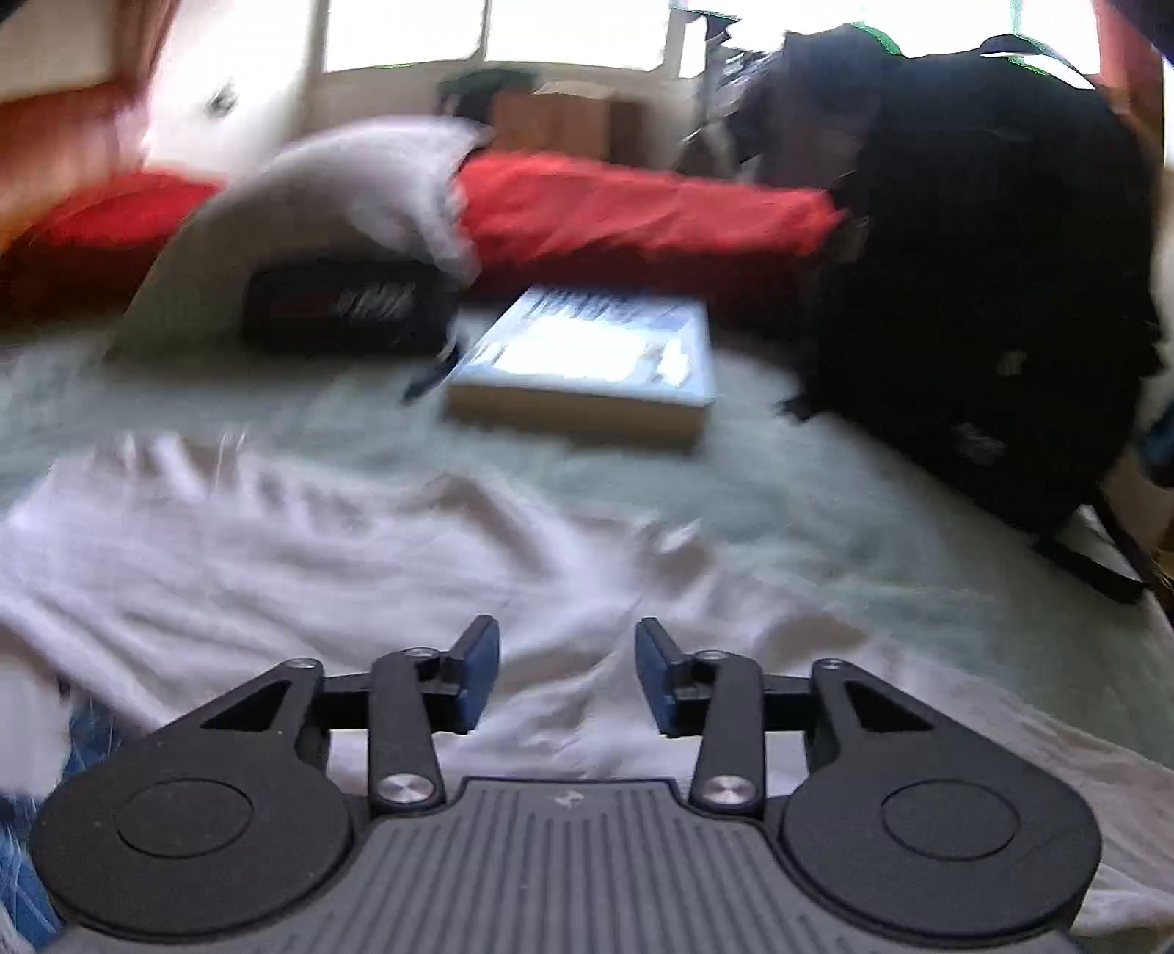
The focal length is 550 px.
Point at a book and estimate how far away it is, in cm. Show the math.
Location: (580, 362)
Endpoints: (469, 350), (712, 374)
Apparent size = √((712 - 469)² + (374 - 350)²) = 244 px
Real size ≈ 18.6 cm
Distance from the camera = focal length × real size / apparent size = 550 × 18.6 / 244 = 41.9 cm
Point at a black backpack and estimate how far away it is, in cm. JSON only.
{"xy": [980, 319], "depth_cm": 32.5}
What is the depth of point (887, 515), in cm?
31.6
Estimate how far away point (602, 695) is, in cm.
18.6
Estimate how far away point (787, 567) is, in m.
0.26
